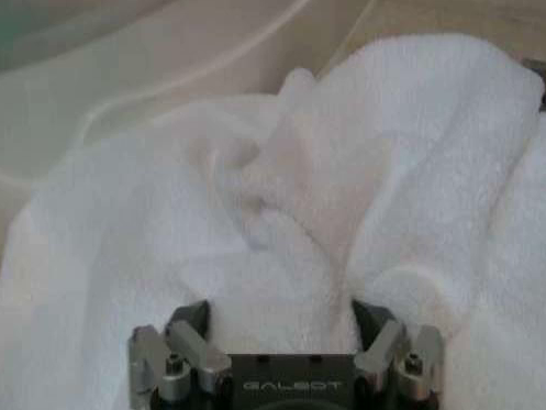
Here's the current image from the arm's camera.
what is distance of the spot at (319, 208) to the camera 22.8 centimeters.
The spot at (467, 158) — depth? 20.9 centimeters.
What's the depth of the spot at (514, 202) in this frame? 20.4 centimeters.
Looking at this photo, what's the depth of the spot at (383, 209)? 21.7 centimeters.
